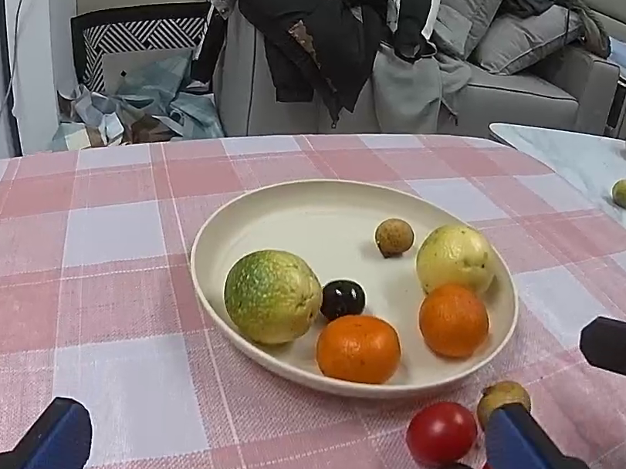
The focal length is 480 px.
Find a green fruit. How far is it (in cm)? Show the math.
Pixel: (272, 291)
Edges: (224, 297), (320, 297)
Span in pixels = 320 - 224 = 96 px
True span: about 4.6 cm
Distance from the camera = focal length * true span / span in pixels = 480 * 4.6 / 96 = 23.0 cm
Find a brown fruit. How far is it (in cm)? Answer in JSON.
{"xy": [499, 389], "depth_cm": 20.4}
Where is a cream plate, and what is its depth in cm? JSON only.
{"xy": [323, 222], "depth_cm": 33.8}
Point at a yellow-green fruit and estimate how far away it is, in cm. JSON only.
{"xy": [456, 253], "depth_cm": 25.3}
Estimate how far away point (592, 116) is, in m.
1.406
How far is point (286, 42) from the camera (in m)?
0.939
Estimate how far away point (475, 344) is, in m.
0.231
